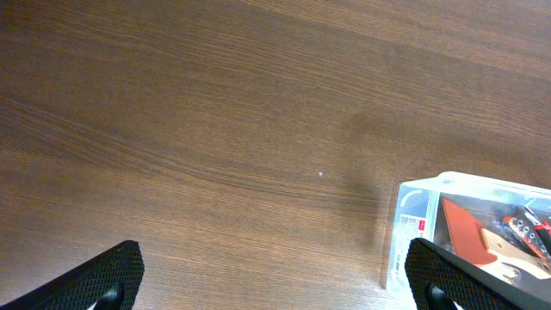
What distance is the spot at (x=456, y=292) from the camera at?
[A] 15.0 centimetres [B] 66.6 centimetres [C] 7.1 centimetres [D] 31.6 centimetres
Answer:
[C] 7.1 centimetres
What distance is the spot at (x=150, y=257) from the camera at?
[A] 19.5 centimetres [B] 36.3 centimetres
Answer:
[B] 36.3 centimetres
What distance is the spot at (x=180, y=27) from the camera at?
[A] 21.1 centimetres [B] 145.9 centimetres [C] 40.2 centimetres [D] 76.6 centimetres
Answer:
[C] 40.2 centimetres
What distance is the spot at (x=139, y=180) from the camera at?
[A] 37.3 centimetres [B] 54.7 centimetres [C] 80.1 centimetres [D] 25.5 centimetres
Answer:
[A] 37.3 centimetres
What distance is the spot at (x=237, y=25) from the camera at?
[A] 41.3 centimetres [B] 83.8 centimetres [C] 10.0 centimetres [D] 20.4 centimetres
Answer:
[A] 41.3 centimetres
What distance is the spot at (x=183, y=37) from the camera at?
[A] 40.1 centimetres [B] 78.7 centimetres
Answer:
[A] 40.1 centimetres
